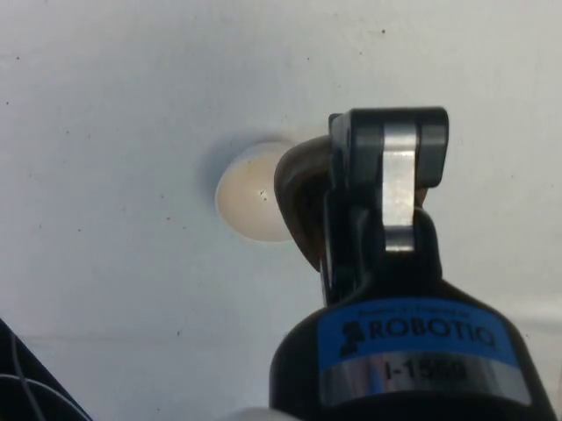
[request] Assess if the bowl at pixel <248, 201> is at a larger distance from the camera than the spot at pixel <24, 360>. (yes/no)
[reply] no
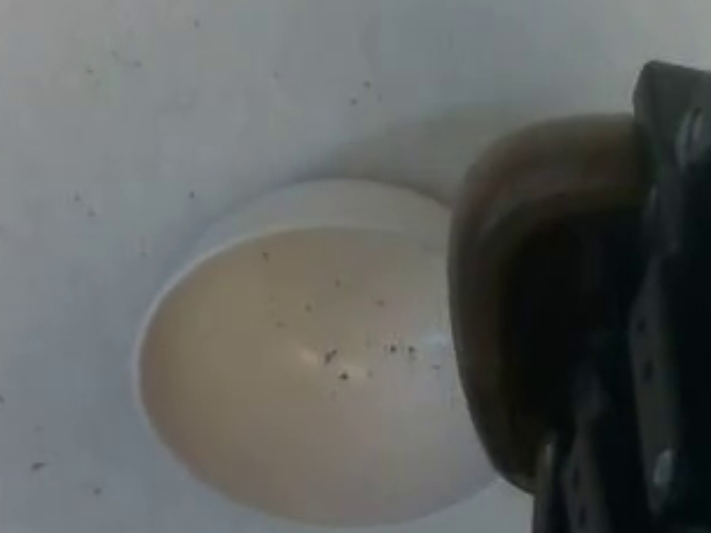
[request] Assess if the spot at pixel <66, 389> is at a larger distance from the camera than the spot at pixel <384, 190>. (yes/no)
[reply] yes
